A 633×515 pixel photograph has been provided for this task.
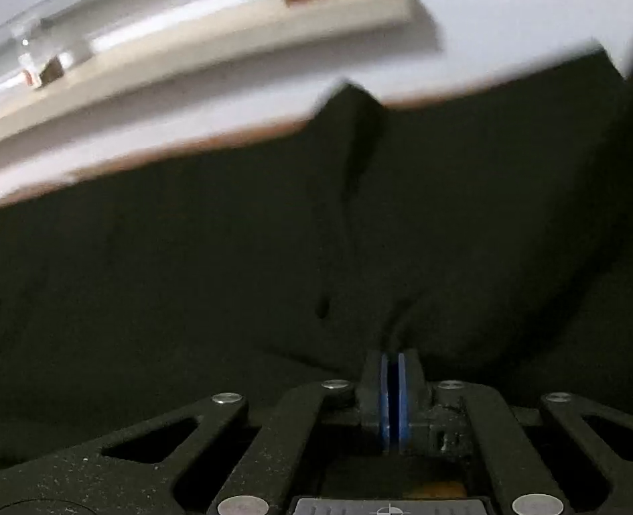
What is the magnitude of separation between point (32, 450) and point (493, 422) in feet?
0.91

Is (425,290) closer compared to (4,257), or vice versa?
(425,290)

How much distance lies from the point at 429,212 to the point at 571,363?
0.14 m

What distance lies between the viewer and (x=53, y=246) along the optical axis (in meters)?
0.41

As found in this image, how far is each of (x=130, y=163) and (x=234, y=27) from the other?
199 mm

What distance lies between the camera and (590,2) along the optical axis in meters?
0.36

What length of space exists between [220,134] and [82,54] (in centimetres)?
24.6

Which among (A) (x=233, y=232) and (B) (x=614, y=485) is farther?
(A) (x=233, y=232)

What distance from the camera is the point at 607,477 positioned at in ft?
0.18

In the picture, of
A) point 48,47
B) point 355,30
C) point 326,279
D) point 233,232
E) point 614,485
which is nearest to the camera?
point 614,485

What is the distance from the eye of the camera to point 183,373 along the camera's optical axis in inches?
10.44

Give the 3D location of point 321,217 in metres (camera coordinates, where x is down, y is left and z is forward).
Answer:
(-0.027, -0.003, 0.335)

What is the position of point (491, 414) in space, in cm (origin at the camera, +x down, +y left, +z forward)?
(2.8, -3.1, 8.3)

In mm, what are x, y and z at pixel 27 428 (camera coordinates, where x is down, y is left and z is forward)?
(105, 185, 263)

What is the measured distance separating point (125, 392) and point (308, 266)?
13.4 centimetres

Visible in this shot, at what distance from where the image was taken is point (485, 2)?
1.259 feet

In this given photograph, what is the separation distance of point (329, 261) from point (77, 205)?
0.29 metres

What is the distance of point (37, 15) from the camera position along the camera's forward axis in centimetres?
48.9

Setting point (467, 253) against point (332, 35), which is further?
point (332, 35)

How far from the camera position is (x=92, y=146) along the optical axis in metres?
0.54

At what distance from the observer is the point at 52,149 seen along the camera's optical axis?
0.55 meters

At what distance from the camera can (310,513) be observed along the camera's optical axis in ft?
0.18

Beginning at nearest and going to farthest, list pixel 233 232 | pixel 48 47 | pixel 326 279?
pixel 326 279
pixel 233 232
pixel 48 47
